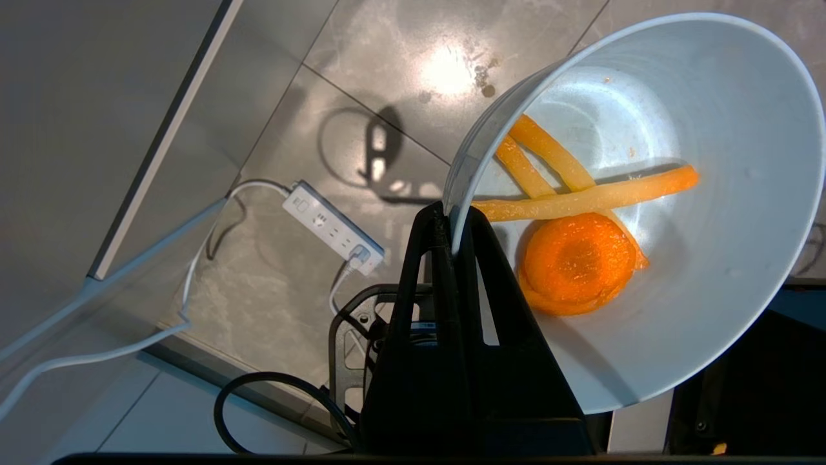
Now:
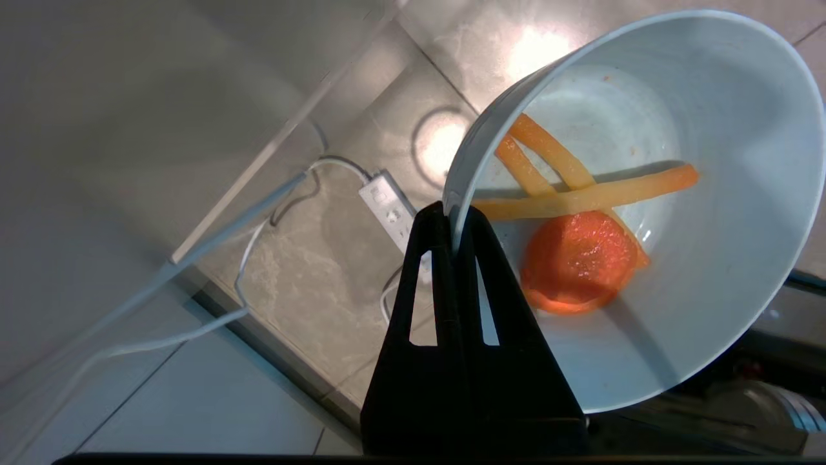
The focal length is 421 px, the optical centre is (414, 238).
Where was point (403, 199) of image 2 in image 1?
[325, 203]
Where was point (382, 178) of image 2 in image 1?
[301, 188]
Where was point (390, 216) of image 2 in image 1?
[316, 221]
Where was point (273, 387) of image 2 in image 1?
[247, 415]
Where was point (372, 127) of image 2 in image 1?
[280, 144]
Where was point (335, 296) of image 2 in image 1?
[287, 312]
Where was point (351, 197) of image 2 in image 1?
[277, 214]
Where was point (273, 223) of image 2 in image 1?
[211, 257]
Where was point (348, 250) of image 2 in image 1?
[287, 264]
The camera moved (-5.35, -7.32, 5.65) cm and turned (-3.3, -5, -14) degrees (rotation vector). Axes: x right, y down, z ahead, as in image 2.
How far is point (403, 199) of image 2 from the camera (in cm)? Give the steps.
In image 1: (325, 203)
Lens distortion: small
Corrected for the turn = (325, 203) rotated by (3.3, 5, 14) degrees = (376, 163)
Disparity in y = 163 - 199 = -36 px
Pixels from centre = 163 - 238 = -75 px
Depth = (focal length * move down - pixels from centre * move ahead) / disparity = (421 * (-7.32) - (-75) * 5.65) / (-36) = (-3081.72 - (-423.75)) / (-36) = -2657.97 / (-36) = 73.8 cm
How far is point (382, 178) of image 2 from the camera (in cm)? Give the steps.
In image 1: (301, 188)
Lens distortion: small
Corrected for the turn = (301, 188) rotated by (3.3, 5, 14) degrees = (356, 143)
Disparity in y = 143 - 178 = -35 px
Pixels from centre = 143 - 238 = -95 px
Depth = (focal length * move down - pixels from centre * move ahead) / disparity = (421 * (-7.32) - (-95) * 5.65) / (-35) = (-3081.72 - (-536.75)) / (-35) = -2544.97 / (-35) = 72.7 cm
